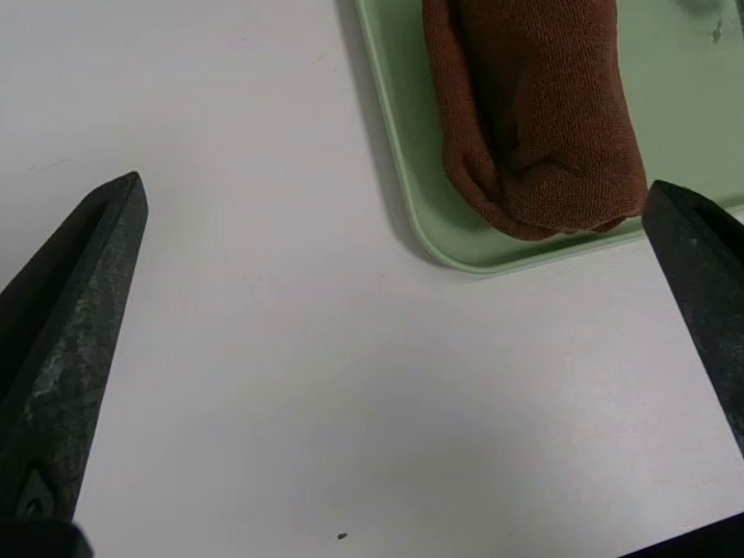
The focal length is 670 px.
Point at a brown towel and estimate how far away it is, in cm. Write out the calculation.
Pixel: (543, 165)
Opposite edges: (437, 97), (618, 71)
Apparent span = sqrt((618 - 437)**2 + (97 - 71)**2) = 183 px
Real span ~ 7.3 cm
Depth = focal length * real span / apparent span = 670 * 7.3 / 183 = 26.7 cm
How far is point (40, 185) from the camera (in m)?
0.289
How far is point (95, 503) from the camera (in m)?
0.277
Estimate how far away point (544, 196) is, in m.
0.267
